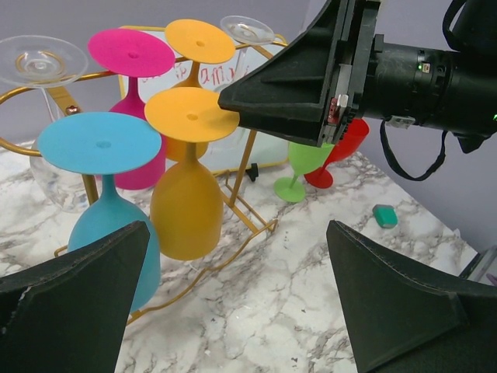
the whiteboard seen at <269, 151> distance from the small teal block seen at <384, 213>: 29.4 centimetres
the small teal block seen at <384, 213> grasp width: 4.8 centimetres
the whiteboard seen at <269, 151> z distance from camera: 69.0 centimetres
